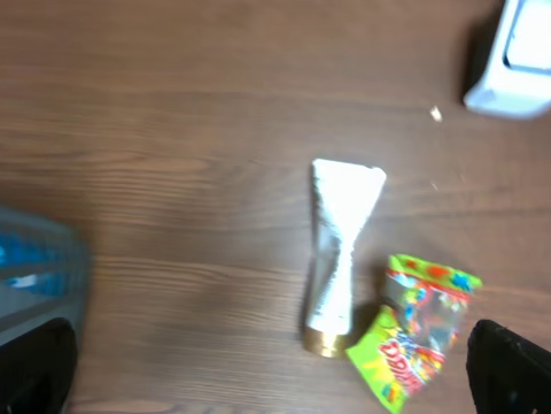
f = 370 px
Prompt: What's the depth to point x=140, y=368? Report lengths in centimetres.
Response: approximately 42.7 centimetres

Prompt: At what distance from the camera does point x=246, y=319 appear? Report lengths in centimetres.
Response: approximately 43.7 centimetres

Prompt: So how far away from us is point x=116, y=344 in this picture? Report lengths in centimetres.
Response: approximately 42.8 centimetres

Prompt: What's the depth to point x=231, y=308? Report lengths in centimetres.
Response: approximately 43.7 centimetres

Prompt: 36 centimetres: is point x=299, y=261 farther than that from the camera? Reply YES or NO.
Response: YES

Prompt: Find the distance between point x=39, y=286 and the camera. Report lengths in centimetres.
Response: approximately 36.3 centimetres

